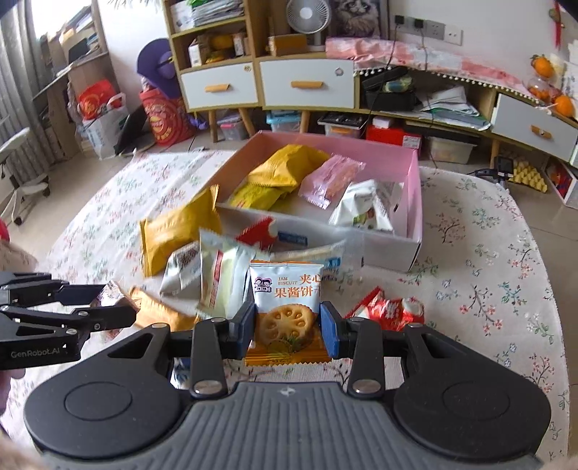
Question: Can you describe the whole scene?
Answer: A black gripper holds a snack packet over a table with a white patterned cover. More colourful packets lie around on the table and inside an open box. Behind it are a wooden unit with white drawers, a small fan and assorted household clutter.

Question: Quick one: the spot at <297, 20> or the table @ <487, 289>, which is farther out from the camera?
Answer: the spot at <297, 20>

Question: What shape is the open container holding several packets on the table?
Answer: Rectangular

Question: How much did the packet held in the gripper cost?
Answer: The photo doesn't show a price, so I can't tell what it cost.

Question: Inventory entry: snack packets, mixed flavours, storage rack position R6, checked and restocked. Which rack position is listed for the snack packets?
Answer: The snack packets are listed at rack position R6.

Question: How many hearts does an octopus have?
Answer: Three

